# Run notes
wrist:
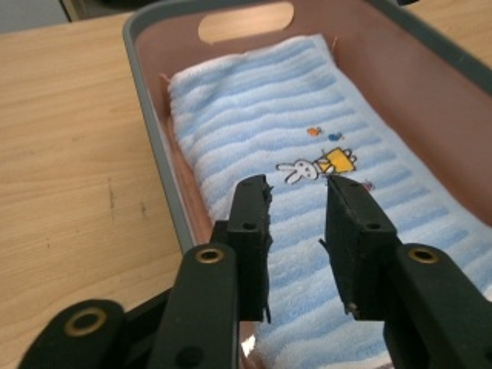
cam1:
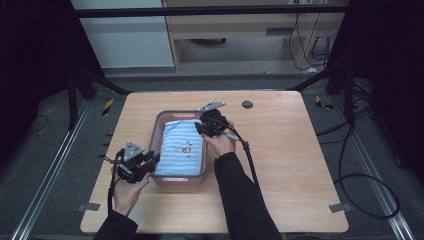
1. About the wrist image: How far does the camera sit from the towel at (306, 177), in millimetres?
around 226mm
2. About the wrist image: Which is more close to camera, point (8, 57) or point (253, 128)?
point (253, 128)
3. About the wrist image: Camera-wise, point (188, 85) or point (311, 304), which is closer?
point (311, 304)
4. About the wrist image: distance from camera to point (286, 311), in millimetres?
around 170mm
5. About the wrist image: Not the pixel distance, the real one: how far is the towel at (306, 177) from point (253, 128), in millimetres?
around 59mm
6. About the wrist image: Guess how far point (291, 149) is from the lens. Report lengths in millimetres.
around 241mm
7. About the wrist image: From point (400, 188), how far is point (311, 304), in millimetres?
around 111mm
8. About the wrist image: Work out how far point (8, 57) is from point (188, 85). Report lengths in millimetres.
around 236mm
